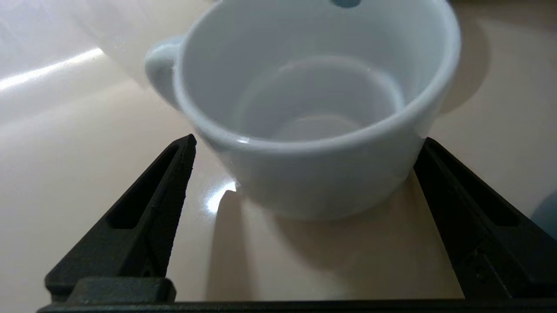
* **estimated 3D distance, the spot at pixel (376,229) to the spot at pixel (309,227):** 3.0 cm
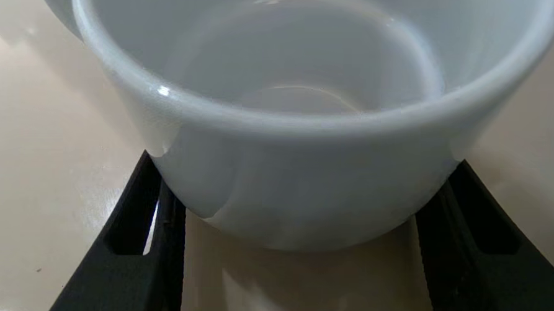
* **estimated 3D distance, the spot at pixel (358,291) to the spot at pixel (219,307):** 3.7 cm
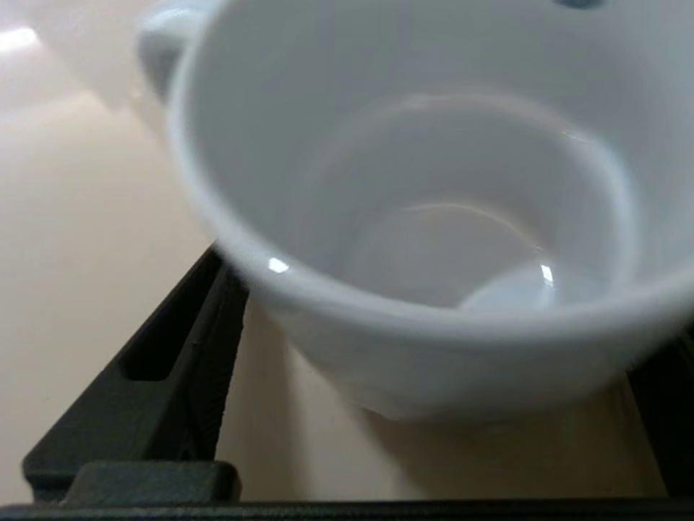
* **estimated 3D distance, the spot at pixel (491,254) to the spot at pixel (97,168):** 12.4 cm
